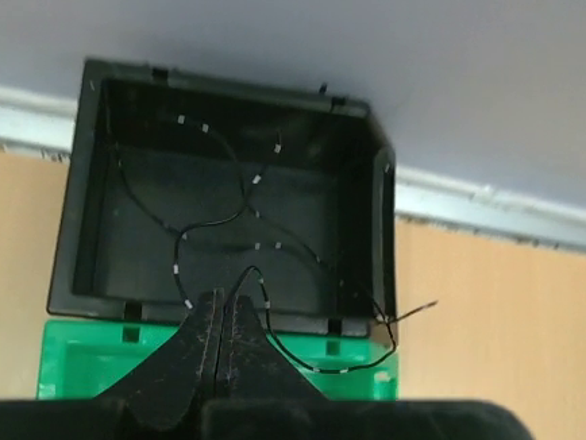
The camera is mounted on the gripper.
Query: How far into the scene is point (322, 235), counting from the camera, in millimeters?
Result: 334 millimeters.
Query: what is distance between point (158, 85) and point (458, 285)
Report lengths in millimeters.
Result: 228 millimeters.
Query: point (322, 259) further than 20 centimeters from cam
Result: Yes.
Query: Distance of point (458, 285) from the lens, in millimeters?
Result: 354 millimeters.
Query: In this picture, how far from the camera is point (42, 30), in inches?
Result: 9.9 inches.
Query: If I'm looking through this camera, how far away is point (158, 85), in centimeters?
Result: 24.8 centimeters.
